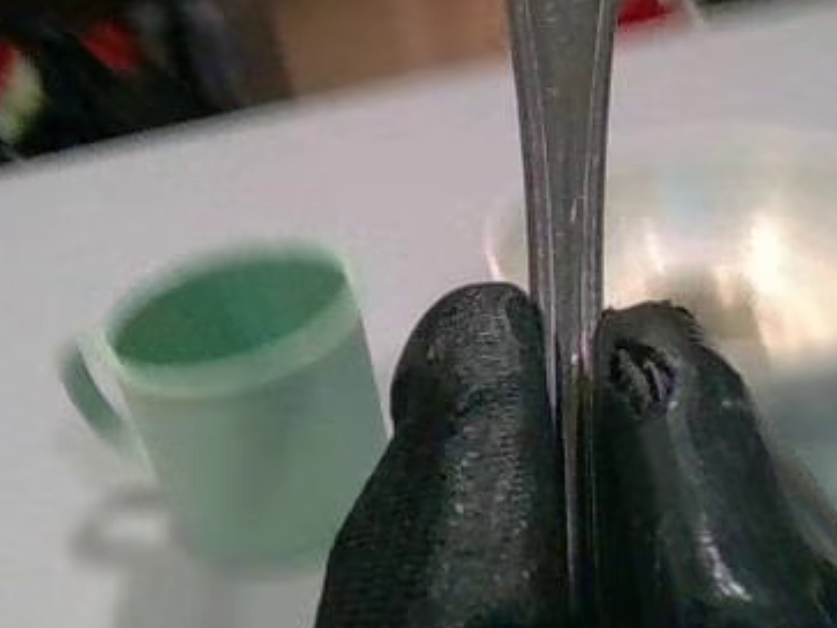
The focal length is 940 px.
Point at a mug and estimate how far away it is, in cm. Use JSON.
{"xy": [243, 451], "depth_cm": 28.0}
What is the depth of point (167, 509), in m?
0.339
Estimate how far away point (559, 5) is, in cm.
10.3
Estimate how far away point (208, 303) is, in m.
0.333
